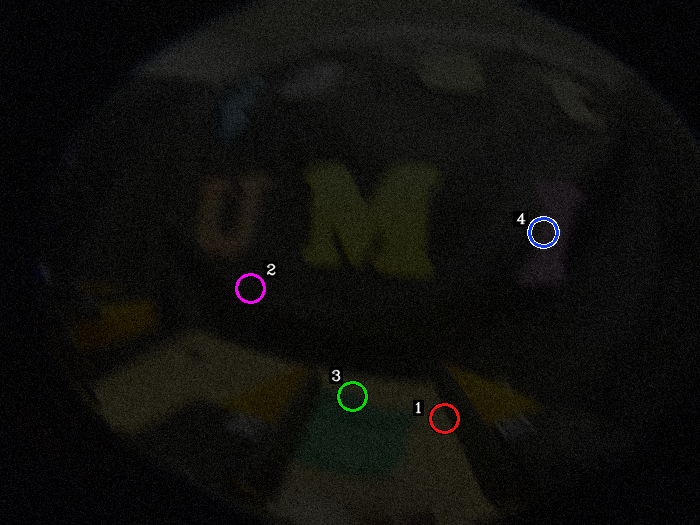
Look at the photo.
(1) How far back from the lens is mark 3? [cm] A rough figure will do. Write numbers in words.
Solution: fifty-one centimetres
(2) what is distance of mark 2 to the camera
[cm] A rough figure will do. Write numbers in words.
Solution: seventy centimetres
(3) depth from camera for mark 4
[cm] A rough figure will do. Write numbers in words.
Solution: forty-two centimetres
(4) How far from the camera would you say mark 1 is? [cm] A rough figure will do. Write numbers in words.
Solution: forty-one centimetres
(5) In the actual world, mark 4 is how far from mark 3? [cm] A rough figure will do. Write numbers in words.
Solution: sixty-seven centimetres
